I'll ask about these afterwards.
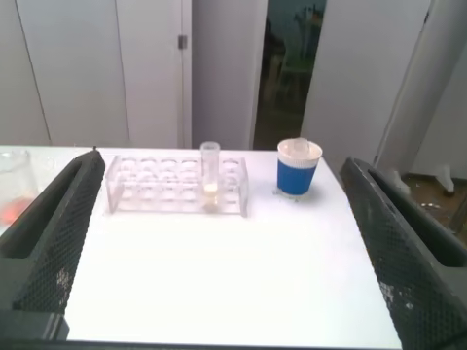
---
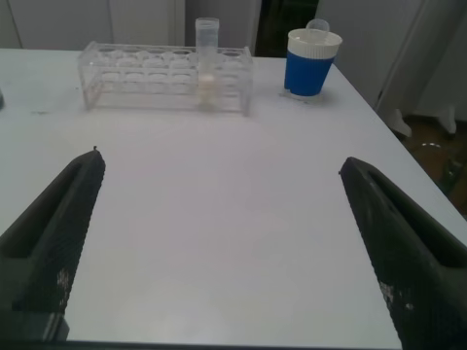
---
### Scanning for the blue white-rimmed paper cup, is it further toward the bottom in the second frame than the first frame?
no

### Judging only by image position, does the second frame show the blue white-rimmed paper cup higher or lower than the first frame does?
higher

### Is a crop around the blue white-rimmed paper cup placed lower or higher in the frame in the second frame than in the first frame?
higher

